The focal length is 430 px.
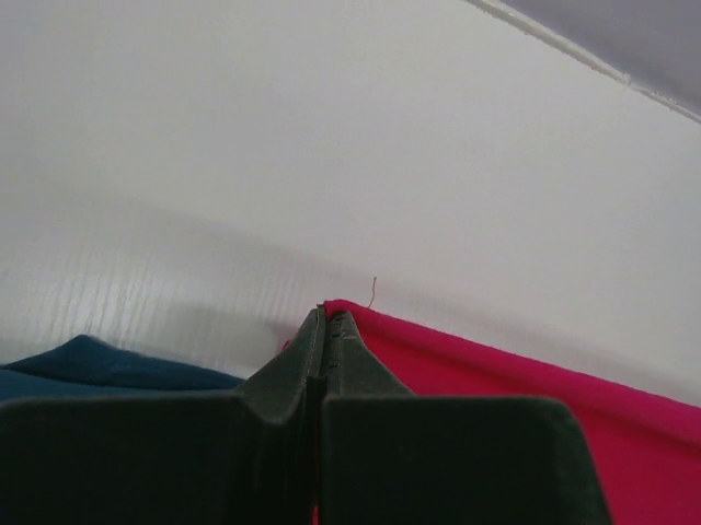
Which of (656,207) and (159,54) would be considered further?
(656,207)

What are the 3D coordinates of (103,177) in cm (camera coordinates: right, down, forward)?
(-12.6, -4.5, 21.4)

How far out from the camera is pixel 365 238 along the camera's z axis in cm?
26.1

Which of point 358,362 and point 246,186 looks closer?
point 358,362

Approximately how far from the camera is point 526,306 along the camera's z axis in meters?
0.298

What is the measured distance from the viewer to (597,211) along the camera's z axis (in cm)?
34.1

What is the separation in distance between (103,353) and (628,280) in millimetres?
366

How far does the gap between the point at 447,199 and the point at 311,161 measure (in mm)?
95

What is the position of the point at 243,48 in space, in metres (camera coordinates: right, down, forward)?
(-0.065, -0.131, 0.253)

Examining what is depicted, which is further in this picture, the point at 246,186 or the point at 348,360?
the point at 246,186

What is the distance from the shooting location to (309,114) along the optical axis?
262mm

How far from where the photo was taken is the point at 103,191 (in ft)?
0.698

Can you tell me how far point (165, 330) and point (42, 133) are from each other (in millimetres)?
113

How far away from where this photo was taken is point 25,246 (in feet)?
0.645

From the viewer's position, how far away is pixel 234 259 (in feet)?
0.756

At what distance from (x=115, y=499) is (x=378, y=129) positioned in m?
0.272

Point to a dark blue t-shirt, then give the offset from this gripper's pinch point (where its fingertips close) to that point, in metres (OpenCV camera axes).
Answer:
(99,365), offset (-0.106, 0.025, 0.039)

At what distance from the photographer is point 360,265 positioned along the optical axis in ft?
0.841
